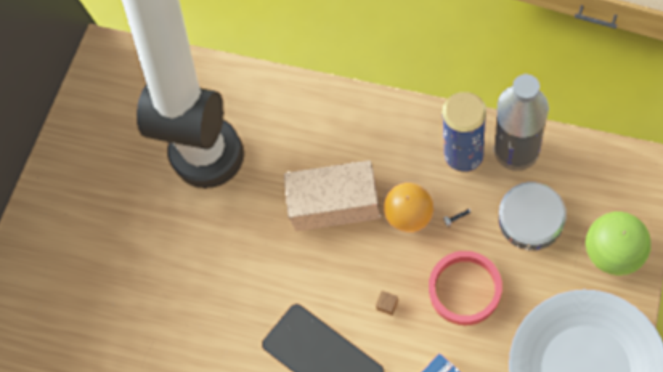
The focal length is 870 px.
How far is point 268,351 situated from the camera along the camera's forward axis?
3.550ft

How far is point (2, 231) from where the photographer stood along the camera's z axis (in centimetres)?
120.2

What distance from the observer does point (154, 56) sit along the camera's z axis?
0.980m

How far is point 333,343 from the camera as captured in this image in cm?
107.4

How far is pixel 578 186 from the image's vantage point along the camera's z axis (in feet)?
3.655

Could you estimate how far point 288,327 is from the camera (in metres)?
1.090

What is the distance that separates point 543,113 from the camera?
1.016m

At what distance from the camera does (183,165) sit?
1.164 metres

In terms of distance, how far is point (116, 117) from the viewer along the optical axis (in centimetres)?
124.5
